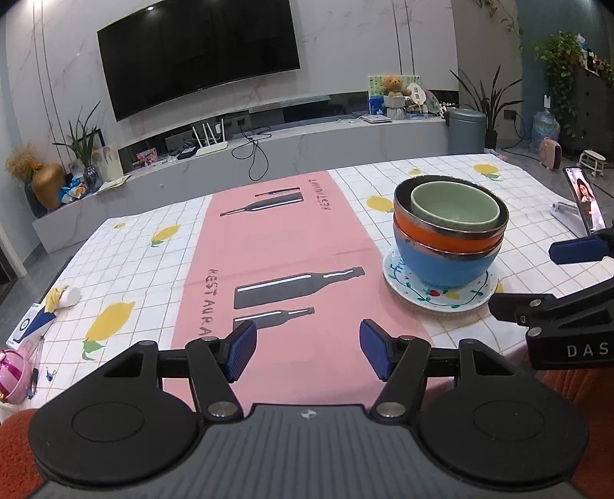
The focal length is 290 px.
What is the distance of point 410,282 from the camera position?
0.32 metres

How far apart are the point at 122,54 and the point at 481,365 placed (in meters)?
2.05

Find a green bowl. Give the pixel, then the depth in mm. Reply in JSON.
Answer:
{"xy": [455, 209], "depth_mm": 291}

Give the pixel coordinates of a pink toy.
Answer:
(14,370)

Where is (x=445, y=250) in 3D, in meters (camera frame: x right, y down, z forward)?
(0.129, -0.007, 0.246)

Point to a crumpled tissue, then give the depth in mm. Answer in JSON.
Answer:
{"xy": [63, 296], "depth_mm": 386}

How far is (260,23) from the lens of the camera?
3.976 feet

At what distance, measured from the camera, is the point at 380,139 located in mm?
1583

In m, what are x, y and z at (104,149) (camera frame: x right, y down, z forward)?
(-1.410, -0.759, 1.528)

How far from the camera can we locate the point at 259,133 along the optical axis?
5.552 ft

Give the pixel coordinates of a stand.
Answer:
(566,209)

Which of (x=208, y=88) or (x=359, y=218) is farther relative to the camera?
(x=208, y=88)

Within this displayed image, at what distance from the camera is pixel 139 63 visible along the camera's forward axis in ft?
3.98

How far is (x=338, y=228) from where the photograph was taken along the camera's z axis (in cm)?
46.9

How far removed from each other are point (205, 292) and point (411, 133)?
1.64 metres

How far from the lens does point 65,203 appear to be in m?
1.50

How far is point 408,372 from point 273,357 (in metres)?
0.23

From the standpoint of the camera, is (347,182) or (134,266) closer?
(134,266)

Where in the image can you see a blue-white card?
(33, 324)

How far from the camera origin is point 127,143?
157.7 cm

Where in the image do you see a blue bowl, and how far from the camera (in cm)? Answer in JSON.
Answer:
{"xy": [441, 265], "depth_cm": 25.8}

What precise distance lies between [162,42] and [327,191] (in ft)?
5.11
